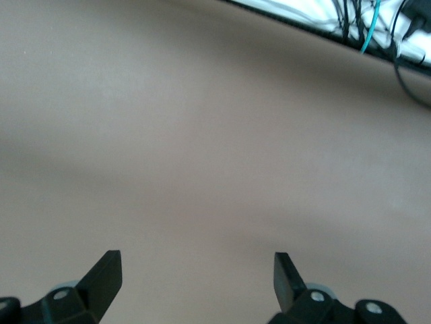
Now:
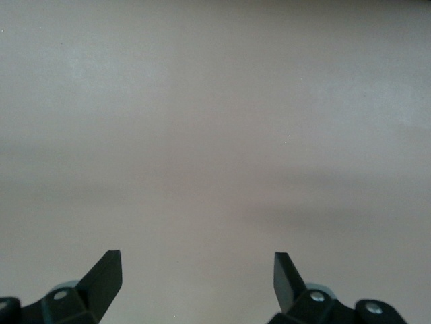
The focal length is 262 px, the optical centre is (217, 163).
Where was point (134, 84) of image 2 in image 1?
[156, 123]
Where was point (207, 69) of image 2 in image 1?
[225, 124]
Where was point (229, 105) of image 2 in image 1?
[238, 160]
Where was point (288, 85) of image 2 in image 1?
[295, 153]
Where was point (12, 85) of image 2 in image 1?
[45, 101]
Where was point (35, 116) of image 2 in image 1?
[57, 132]
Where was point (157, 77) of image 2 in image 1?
[179, 121]
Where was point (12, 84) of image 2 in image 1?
[45, 99]
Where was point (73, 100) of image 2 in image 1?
[96, 125]
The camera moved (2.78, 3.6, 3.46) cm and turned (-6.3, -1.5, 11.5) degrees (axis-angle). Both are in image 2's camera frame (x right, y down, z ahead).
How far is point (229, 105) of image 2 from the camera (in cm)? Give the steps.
Match in image 1: (238, 160)
Lens distortion: small
Without the rotation = (238, 160) rotated by (6.3, 1.5, -11.5) degrees = (241, 126)
Parallax in y = 126 - 105 = 21 px
Pixels from centre = 126 - 163 = -37 px
Depth = (focal length · move down - pixels from centre · move ahead) / parallax = (262 · 3.6 - (-37) · 3.46) / 21 = (943.2 - (-128.02)) / 21 = 1071.22 / 21 = 51.0 cm
